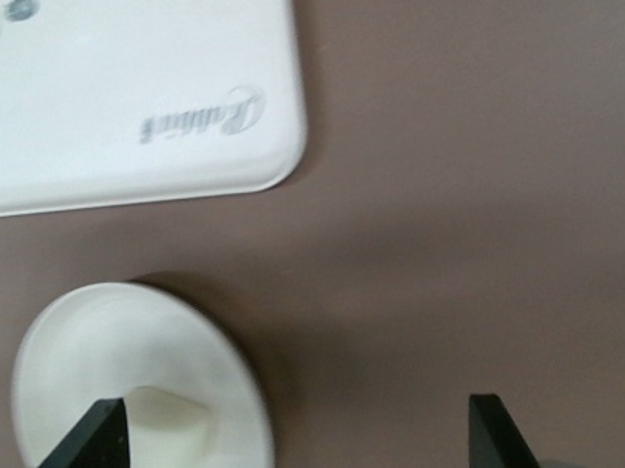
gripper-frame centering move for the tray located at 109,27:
left 13.1 centimeters, up 14.2 centimeters
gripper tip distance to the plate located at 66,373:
30.3 centimeters
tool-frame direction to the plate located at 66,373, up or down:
down
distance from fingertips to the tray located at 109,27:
29.4 centimeters
